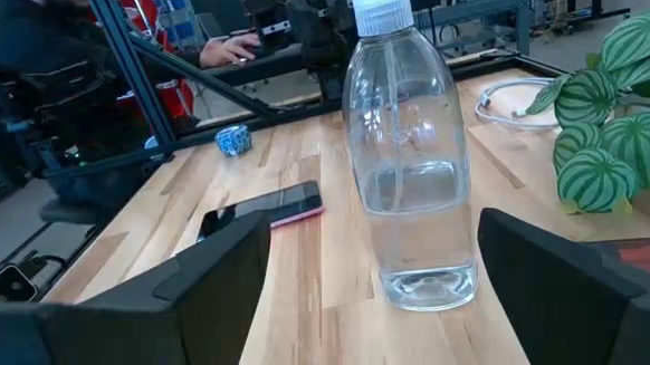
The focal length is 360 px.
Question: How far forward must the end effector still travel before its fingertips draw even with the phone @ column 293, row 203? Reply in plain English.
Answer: 12 inches ahead.

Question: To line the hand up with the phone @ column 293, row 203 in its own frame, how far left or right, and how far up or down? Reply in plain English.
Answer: Shift 3 inches to the left and 6 inches down.

